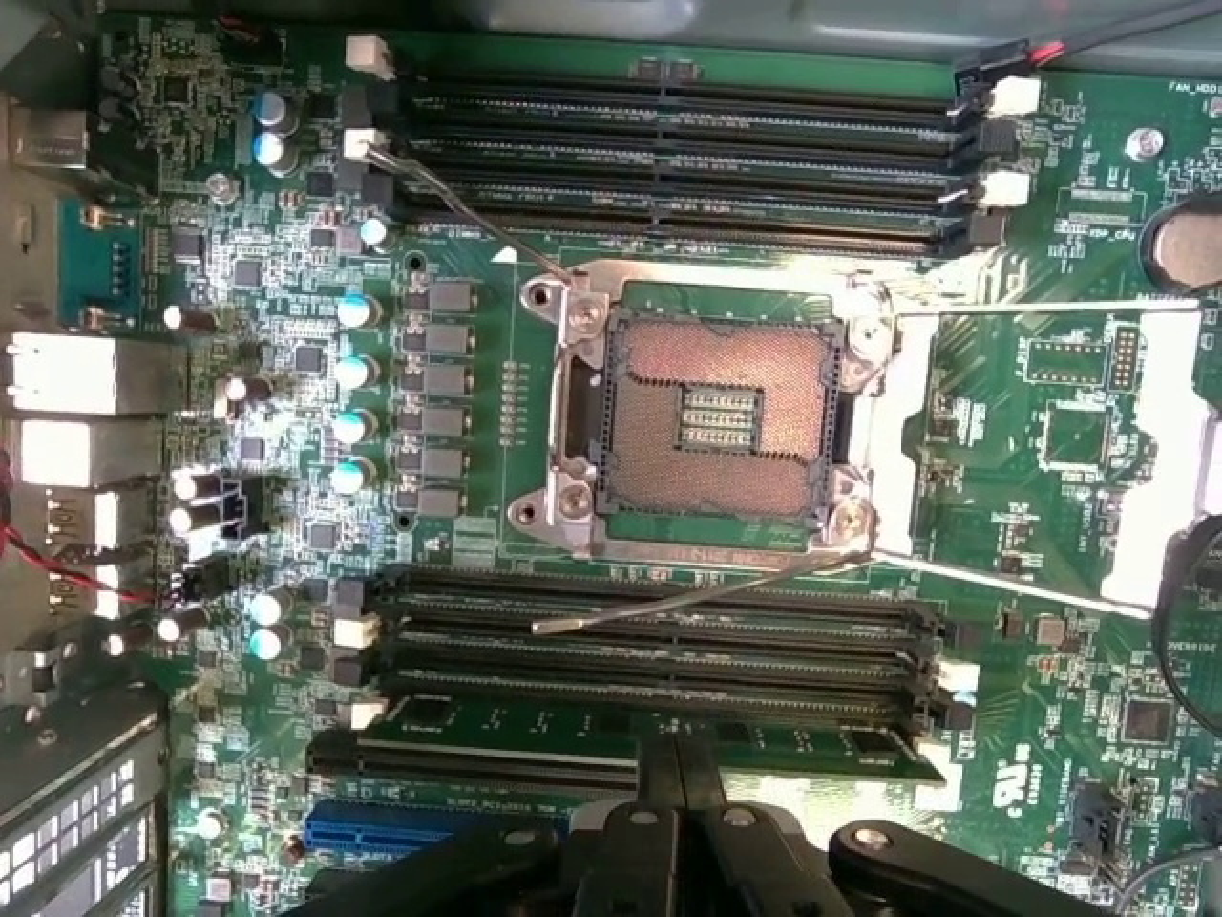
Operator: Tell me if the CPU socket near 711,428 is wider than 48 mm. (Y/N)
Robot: Y
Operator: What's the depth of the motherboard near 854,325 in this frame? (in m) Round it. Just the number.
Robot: 0.19
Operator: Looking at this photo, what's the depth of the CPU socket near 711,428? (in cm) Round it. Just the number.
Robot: 19
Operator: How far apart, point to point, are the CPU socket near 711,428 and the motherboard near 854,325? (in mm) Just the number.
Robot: 44
